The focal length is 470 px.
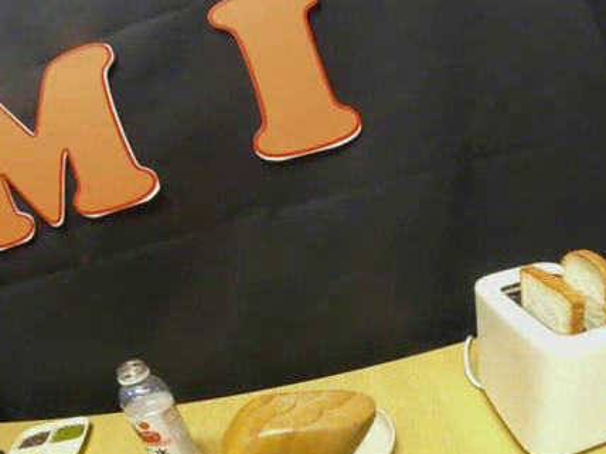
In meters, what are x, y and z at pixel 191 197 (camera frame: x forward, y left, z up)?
(0.664, 0.164, 0.052)

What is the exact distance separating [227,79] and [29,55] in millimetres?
350

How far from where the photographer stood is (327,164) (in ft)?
2.145

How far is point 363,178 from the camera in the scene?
658 mm

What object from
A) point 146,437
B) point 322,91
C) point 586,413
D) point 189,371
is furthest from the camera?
point 189,371

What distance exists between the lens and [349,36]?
61.9 centimetres

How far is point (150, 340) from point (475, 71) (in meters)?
0.718

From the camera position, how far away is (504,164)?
65.1 cm

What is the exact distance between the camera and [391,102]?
0.636 meters

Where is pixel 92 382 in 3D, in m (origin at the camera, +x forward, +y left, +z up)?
(0.728, 0.384, -0.323)

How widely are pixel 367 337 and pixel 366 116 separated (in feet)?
1.260

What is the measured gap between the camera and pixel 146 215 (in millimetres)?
670

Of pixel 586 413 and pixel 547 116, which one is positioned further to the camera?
pixel 547 116

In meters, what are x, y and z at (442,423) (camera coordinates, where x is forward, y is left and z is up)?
(0.482, -0.176, -0.260)

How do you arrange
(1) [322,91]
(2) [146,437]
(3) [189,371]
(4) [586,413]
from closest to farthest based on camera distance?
(4) [586,413] → (2) [146,437] → (1) [322,91] → (3) [189,371]

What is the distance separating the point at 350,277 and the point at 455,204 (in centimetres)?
20.4

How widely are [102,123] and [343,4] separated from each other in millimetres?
421

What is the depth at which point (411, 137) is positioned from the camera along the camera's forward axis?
64.6cm

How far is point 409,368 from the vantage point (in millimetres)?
639

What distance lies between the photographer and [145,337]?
70.9cm

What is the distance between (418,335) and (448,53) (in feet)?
1.653

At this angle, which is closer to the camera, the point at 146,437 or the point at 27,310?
the point at 146,437

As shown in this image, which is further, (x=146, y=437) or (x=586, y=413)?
(x=146, y=437)
